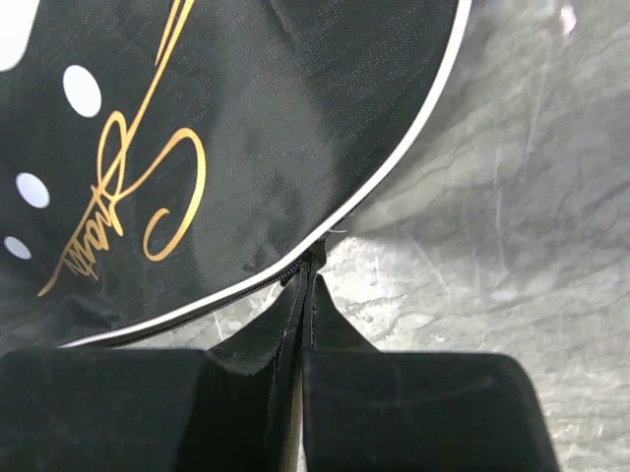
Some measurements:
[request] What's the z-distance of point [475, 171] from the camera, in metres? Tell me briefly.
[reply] Seen from the camera, point [475, 171] lies at a depth of 0.138 metres.
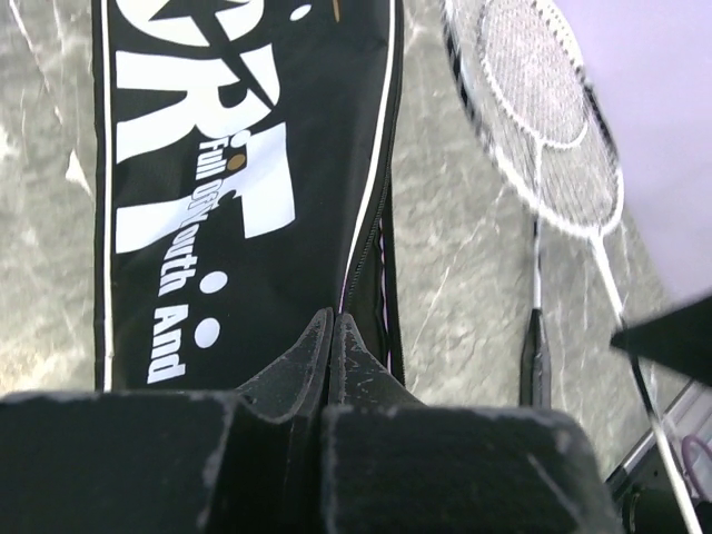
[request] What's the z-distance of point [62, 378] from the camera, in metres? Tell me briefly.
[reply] Seen from the camera, point [62, 378] lies at a depth of 0.244 metres.
